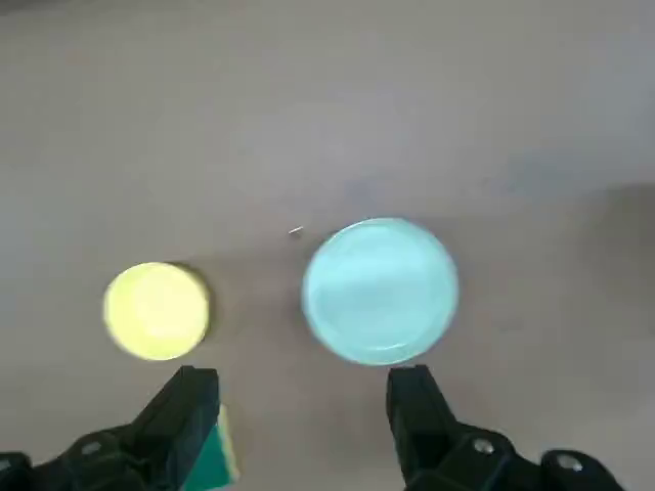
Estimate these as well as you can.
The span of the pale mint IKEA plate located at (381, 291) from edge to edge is nineteen centimetres.
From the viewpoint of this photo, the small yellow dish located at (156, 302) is fifty centimetres away.
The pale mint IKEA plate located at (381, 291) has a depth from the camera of fifty centimetres.
